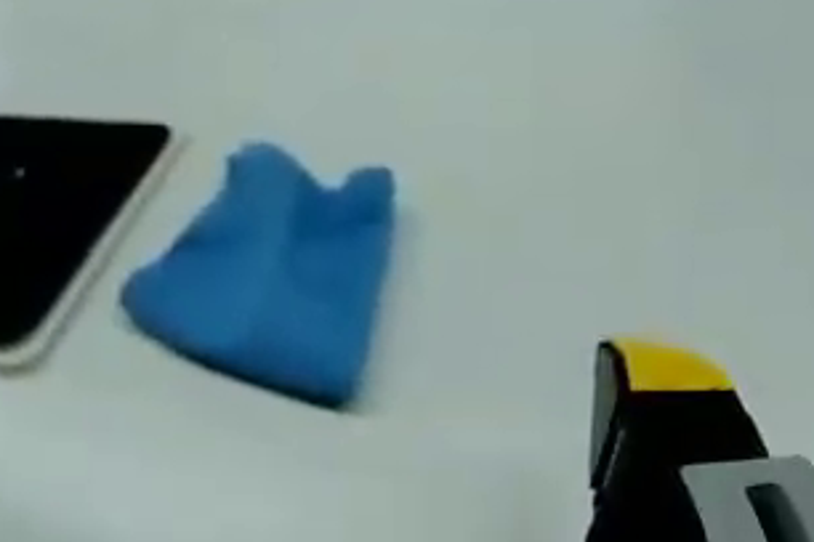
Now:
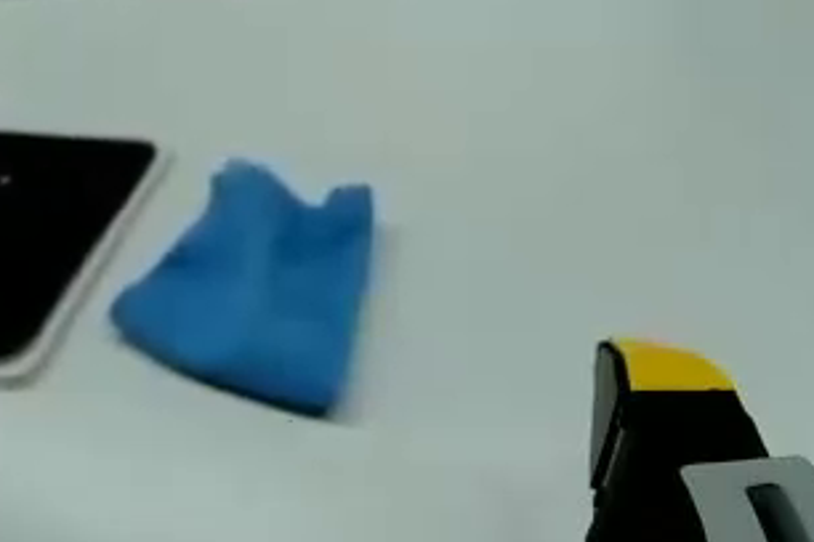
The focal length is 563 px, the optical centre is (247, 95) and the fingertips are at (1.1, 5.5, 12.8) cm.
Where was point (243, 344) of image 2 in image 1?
[256, 330]
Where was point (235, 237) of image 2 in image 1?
[251, 221]
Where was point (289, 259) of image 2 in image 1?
[306, 242]
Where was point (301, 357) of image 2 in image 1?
[317, 344]
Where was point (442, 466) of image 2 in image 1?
[460, 460]
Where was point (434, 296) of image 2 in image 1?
[455, 282]
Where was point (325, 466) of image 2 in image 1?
[335, 459]
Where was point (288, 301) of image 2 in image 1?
[305, 286]
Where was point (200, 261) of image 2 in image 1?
[214, 245]
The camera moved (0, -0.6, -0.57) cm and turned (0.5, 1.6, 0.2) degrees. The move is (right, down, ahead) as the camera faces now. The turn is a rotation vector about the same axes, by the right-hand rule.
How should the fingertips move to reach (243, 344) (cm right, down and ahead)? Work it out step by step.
Match in image 1: (256, 330)
Lens distortion: too large to triangulate
Depth ≈ 18.1 cm
Right of the camera ≈ -0.1 cm
Down from the camera ≈ 8.6 cm
Offset = (right, down, depth) − fingertips = (-0.1, 8.6, 18.1) − (1.1, 5.5, 12.8) = (-1.2, 3.1, 5.3) cm
Is that point where the fingertips would close? no
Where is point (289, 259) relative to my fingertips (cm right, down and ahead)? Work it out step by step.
Match in image 1: (306, 242)
Lens distortion: small
Corrected for the turn = (306, 242) rotated by (-0.5, -1.6, -0.2) degrees = (291, 247)
Shift in y = 247 − 259 = -12 px
Pixels from centre = 247 − 95 = 152 px
Depth = (focal length × move down − pixels from centre × move ahead) ÷ shift = (563 × (-0.6) − 152 × (-0.57)) ÷ (-12) = (-337.8 − (-86.64)) ÷ (-12) = -251.16 ÷ (-12) = 20.9 cm
Right of the camera ≈ 1.6 cm
Down from the camera ≈ 6.3 cm
Offset = (right, down, depth) − fingertips = (1.6, 6.3, 20.9) − (1.1, 5.5, 12.8) = (0.5, 0.8, 8.1) cm
Is that point where the fingertips would close? no
